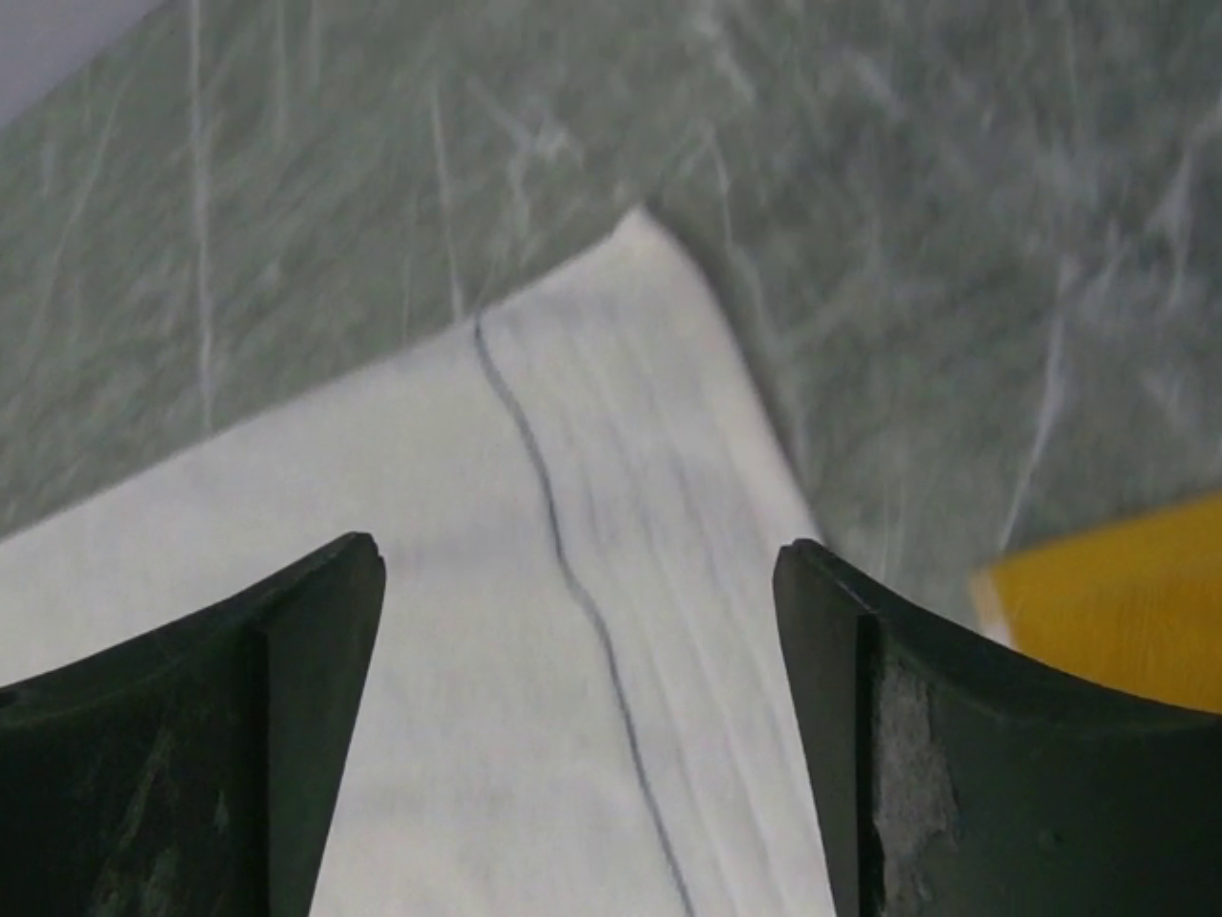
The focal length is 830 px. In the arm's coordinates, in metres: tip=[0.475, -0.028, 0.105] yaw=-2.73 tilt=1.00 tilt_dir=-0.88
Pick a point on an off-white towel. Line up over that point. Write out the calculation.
Off-white towel: pixel (550, 463)
Going straight down, the gripper lands at: (724, 543)
Gap right in the picture ≈ -0.055 m
Gap up in the picture ≈ 0.025 m
Picture right, in the arm's axes = (cos(yaw), sin(yaw)) = (cos(-2.73), sin(-2.73)) = (-0.916, -0.400)
Picture up, in the arm's axes = (-sin(yaw), cos(yaw)) = (0.400, -0.916)
Move = gap right × picture right + gap up × picture up = -0.055 × (-0.916, -0.400) + 0.025 × (0.400, -0.916) = (0.060, -0.001) m
Goal = tip + move = (0.475, -0.028) + (0.060, -0.001) = (0.535, -0.029) m
Distance to move = √(0.060² + (-0.001)²) = 0.060 m
Lined up to begin with (within 0.02 m)? 0.060 ≥ 0.02, so no
